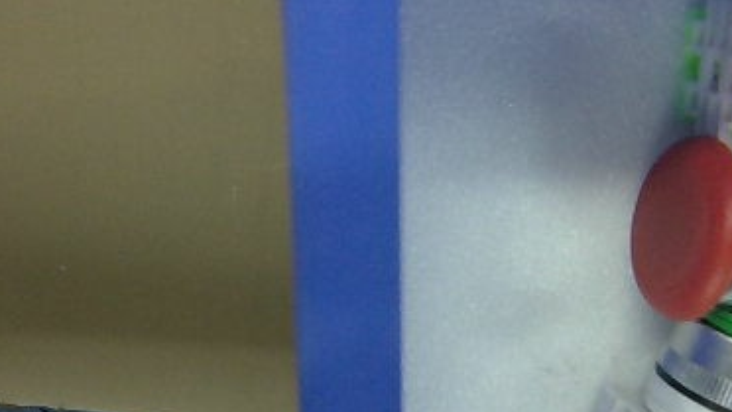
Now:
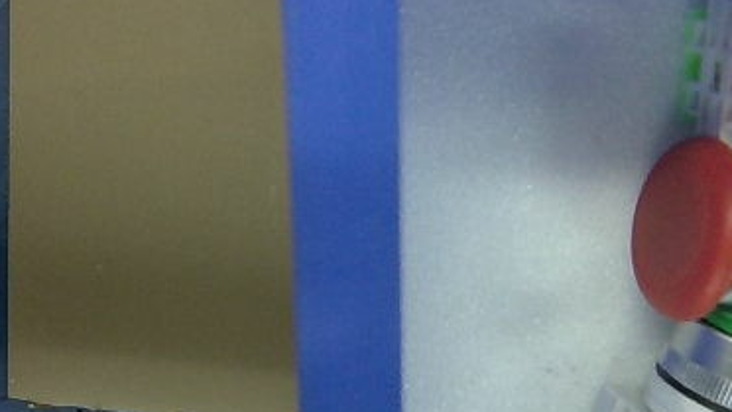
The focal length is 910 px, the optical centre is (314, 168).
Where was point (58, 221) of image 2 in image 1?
[22, 223]
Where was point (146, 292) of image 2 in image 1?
[110, 293]
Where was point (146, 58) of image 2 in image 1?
[111, 63]
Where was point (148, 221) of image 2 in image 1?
[112, 224]
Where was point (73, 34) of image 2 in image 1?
[39, 39]
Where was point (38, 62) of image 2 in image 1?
[3, 66]
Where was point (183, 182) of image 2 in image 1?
[147, 185]
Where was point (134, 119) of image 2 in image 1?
[99, 123]
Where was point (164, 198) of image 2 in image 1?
[128, 200]
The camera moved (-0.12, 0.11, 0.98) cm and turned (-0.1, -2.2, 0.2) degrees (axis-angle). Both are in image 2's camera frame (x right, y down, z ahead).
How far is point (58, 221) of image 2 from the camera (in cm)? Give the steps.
Match in image 1: (22, 223)
Lens distortion: small
With the camera's turn undone = (22, 223) rotated by (0.1, 2.2, -0.2) degrees = (60, 222)
Disparity in x = 60 − 58 = 2 px, too small to triangulate
Depth ≈ 37.9 cm
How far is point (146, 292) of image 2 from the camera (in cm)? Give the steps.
Match in image 1: (110, 293)
Lens distortion: small
With the camera's turn undone = (110, 293) rotated by (0.1, 2.2, -0.2) degrees = (147, 291)
Disparity in x = 147 − 146 = 1 px, too small to triangulate
Depth ≈ 38.2 cm
